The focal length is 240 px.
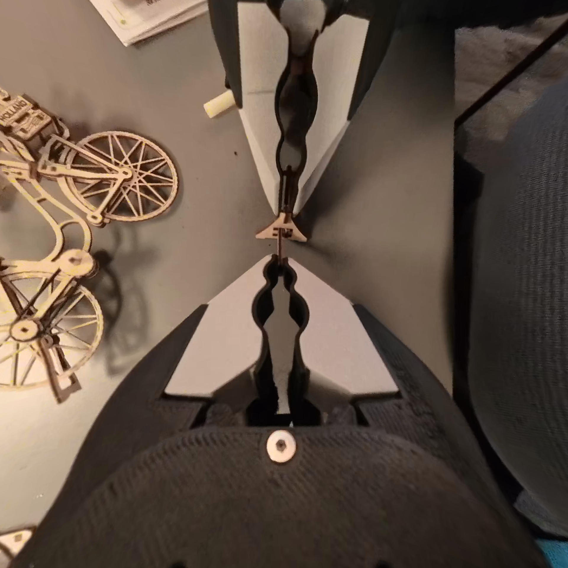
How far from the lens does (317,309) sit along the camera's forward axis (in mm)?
94

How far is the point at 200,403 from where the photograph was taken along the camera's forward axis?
6.2 cm

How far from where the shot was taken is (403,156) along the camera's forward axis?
0.208m

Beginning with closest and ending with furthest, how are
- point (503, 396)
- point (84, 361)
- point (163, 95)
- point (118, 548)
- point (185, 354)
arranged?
point (118, 548) < point (185, 354) < point (84, 361) < point (503, 396) < point (163, 95)

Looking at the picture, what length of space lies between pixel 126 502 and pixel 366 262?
19.2cm

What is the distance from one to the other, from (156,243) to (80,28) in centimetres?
17.4

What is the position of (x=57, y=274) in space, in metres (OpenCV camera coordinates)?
(-0.134, -0.006, 0.141)

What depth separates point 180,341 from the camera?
3.12 inches

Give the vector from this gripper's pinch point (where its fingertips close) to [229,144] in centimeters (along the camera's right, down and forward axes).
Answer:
(-4.4, -9.6, 3.8)

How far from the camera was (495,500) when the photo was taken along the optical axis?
0.046 metres

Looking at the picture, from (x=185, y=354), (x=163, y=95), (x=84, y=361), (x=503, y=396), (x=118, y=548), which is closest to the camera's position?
(x=118, y=548)

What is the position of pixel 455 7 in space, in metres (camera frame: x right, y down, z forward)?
(0.151, -0.243, 0.209)

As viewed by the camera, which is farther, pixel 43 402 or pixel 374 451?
pixel 43 402

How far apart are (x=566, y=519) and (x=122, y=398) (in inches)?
10.61

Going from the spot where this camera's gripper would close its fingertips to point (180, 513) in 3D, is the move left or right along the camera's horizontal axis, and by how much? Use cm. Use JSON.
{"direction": "left", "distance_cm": 1.8}

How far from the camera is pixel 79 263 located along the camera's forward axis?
143 millimetres

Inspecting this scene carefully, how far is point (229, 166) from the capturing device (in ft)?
0.618

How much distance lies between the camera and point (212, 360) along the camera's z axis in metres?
0.073

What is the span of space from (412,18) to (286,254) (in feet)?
0.812

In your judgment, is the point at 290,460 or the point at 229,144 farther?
the point at 229,144

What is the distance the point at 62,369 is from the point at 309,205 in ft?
0.648

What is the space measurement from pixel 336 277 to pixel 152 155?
17.0 centimetres

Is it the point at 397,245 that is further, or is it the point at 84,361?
the point at 397,245

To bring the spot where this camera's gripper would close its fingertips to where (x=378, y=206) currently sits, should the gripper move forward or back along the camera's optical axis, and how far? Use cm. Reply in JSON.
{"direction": "forward", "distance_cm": 5.0}

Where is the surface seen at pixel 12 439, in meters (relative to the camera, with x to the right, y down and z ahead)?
(-0.179, 0.102, 0.157)

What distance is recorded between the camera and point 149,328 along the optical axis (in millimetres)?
173

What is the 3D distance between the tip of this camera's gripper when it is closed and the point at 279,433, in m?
0.110
